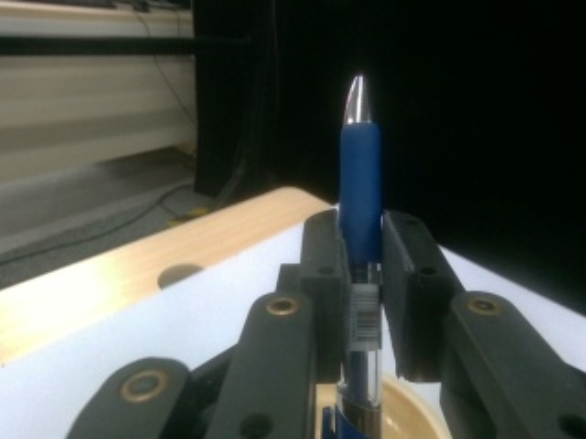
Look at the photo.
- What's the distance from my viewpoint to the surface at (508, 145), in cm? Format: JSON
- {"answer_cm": 62.6}
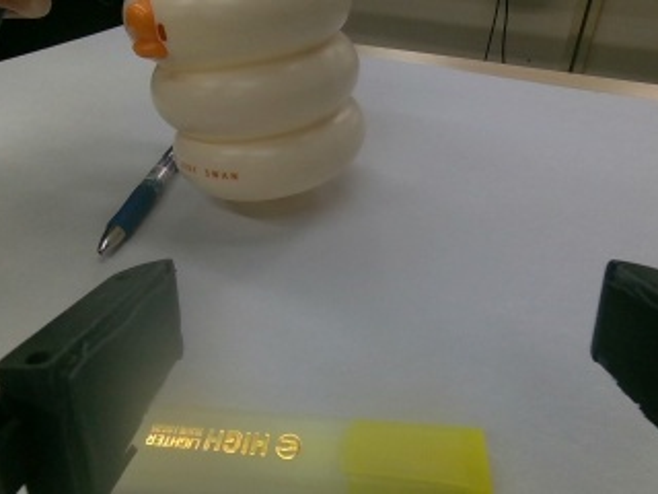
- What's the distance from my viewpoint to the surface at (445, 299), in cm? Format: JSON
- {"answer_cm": 18.9}
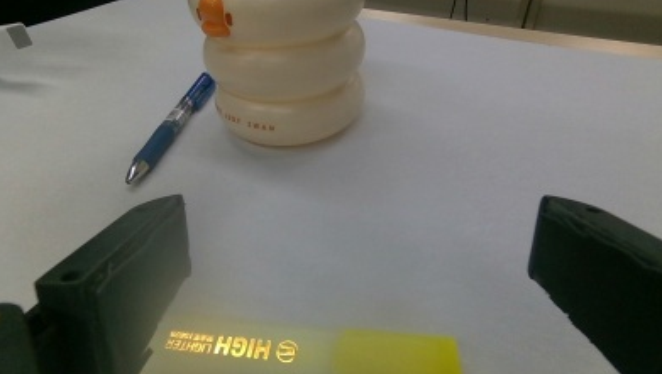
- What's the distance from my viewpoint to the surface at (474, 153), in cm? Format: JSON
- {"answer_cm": 22.5}
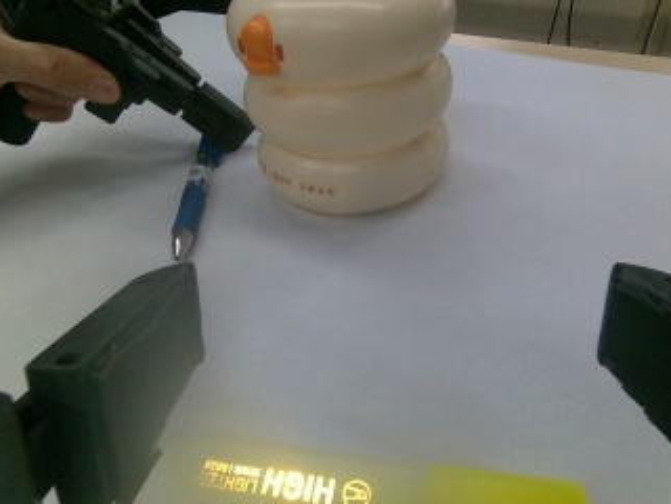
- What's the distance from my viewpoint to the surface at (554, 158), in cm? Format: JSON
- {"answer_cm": 25.1}
